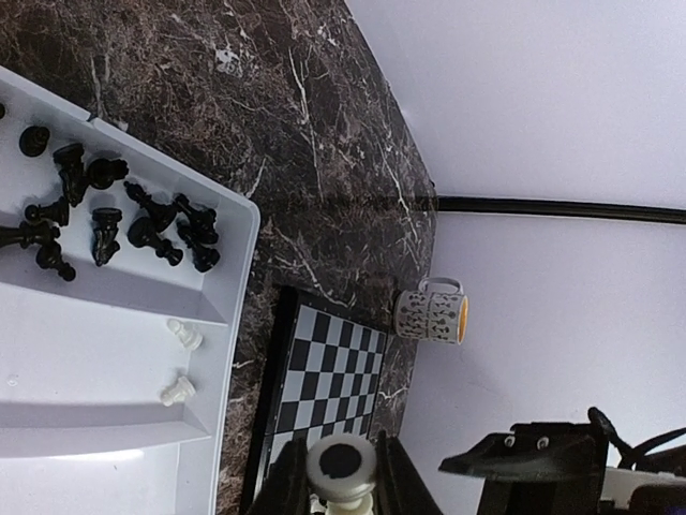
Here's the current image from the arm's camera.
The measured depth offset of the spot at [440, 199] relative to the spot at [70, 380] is 0.797 m.
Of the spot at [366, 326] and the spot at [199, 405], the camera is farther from the spot at [366, 326].
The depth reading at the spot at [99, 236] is 0.174 m.
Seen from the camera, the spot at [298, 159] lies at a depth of 0.357 m.
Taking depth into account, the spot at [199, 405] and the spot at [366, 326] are 0.292 m apart.
